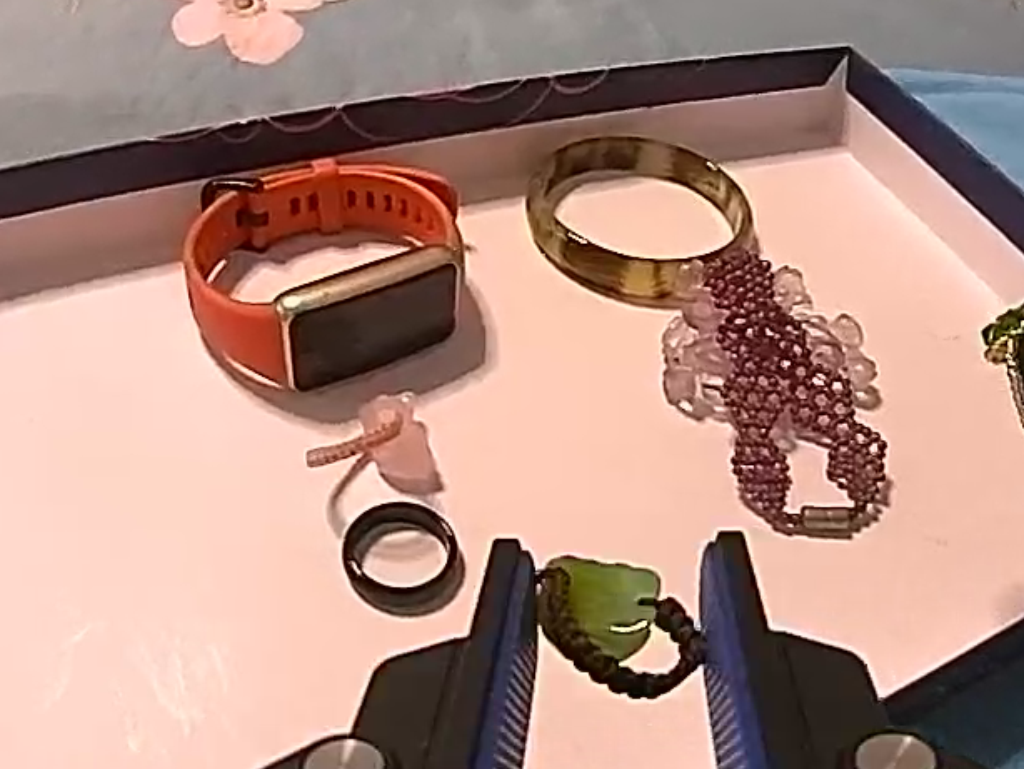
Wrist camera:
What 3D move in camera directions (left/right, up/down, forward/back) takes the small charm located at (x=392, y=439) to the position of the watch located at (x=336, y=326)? 1.2 centimetres to the left; 2.4 centimetres up; 0.0 centimetres forward
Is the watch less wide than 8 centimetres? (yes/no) Yes
